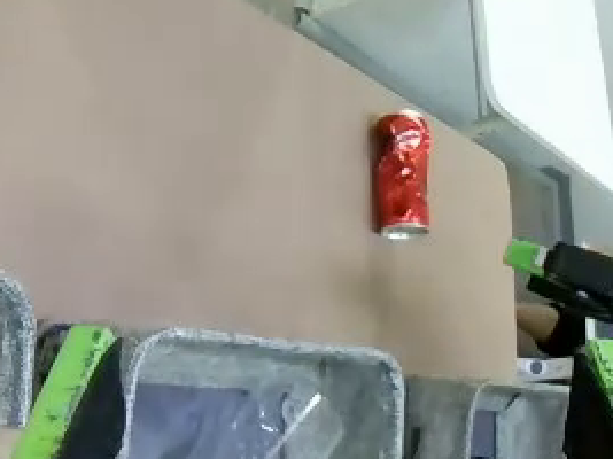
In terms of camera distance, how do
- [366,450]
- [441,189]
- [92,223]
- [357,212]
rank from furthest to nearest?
[441,189] → [357,212] → [366,450] → [92,223]

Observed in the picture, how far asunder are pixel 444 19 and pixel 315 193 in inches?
69.93

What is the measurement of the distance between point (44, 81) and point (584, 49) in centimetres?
134.9

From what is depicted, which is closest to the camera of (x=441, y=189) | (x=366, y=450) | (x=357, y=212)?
(x=366, y=450)

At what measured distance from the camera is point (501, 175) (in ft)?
3.73

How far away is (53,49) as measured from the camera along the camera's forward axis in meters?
0.56

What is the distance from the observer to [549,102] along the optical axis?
1.40m

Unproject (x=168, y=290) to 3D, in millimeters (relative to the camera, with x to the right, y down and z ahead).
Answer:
(-103, 47, 619)

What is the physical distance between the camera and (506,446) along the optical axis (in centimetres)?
97.2

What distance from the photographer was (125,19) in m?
0.62

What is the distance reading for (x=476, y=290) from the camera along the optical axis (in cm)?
101.7

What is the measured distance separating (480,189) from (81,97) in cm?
63.6

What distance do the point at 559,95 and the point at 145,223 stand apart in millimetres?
1043

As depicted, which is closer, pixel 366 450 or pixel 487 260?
pixel 366 450

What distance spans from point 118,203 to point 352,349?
0.20m

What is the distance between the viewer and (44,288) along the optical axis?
531mm

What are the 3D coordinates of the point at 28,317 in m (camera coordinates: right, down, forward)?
(-0.136, 0.045, 0.393)

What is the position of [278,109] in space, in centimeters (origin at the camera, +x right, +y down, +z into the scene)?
(-2.5, -11.1, 76.1)

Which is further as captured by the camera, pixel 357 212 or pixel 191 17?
pixel 357 212

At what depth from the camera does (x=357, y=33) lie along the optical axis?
8.284ft

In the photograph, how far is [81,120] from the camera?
576mm

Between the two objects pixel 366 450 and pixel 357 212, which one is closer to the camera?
pixel 366 450

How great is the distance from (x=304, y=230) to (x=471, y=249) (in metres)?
0.33
